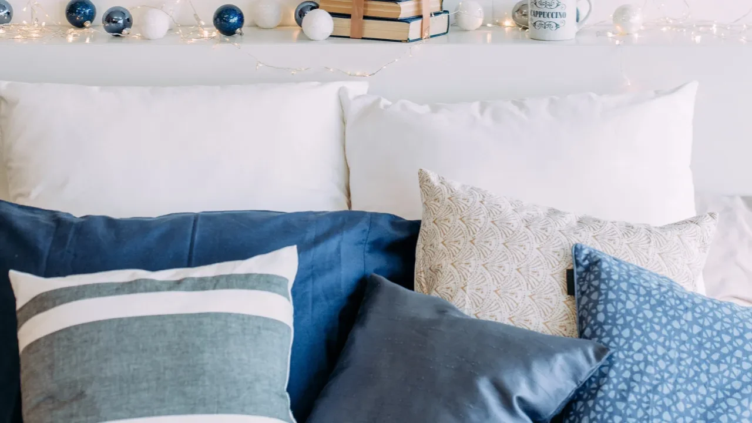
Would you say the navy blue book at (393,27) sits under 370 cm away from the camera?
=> Yes
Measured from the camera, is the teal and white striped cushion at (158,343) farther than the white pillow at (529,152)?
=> No
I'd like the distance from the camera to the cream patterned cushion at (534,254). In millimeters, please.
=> 1565 mm
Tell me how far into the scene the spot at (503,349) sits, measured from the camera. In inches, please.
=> 57 in
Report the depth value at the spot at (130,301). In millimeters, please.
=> 1443 mm
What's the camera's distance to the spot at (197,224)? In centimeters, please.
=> 162 cm
